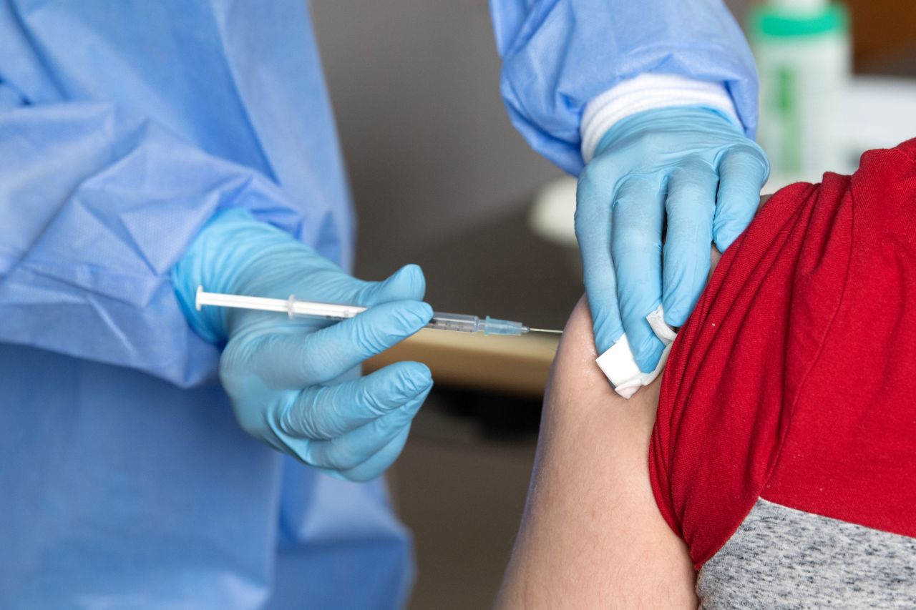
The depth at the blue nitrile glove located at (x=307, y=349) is 0.61 m.
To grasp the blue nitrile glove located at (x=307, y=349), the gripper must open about 0.10 m.
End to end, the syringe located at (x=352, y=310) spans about 0.16 m.
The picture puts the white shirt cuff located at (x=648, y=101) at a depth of 0.66 m.
